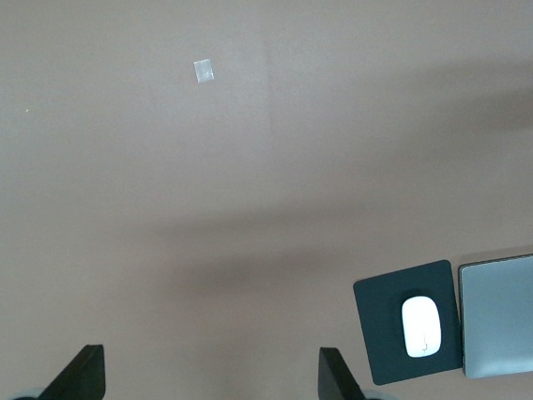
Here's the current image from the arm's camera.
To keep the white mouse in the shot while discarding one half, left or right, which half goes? left
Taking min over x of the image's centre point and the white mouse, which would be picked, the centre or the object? the centre
